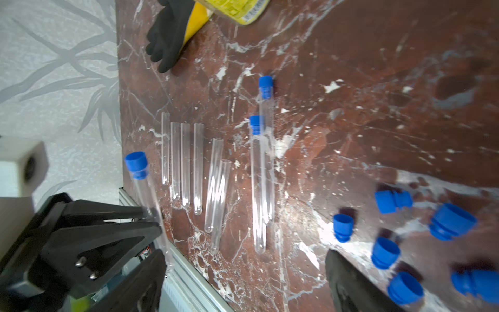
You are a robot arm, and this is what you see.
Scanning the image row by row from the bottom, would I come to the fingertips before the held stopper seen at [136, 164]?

Yes.

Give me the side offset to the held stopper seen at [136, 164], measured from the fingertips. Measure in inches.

Left by 3.5 in.

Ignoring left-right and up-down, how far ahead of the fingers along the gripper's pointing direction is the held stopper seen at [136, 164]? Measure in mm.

63 mm.

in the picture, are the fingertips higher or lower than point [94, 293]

Higher.

